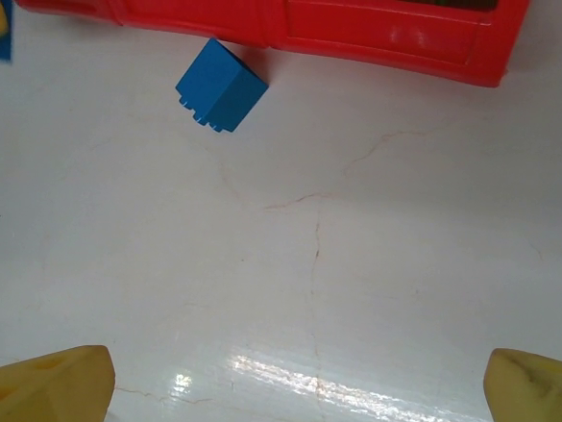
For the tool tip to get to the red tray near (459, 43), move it 69 mm to the right, 72 mm up and 112 mm forward.
